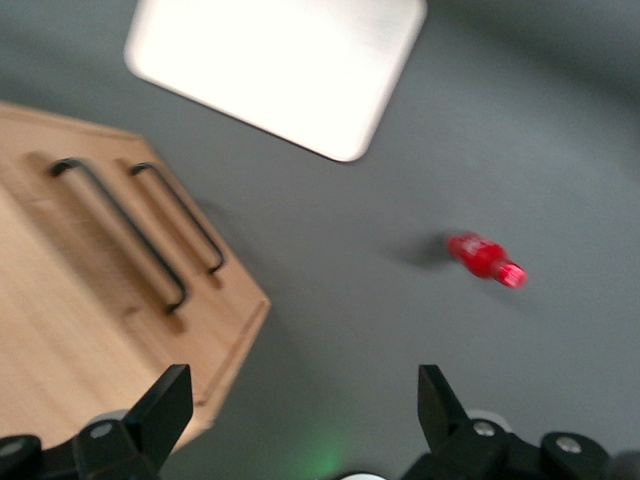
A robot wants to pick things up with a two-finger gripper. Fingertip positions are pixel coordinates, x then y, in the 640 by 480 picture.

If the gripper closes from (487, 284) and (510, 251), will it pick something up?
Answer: Yes

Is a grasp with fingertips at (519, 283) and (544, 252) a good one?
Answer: No

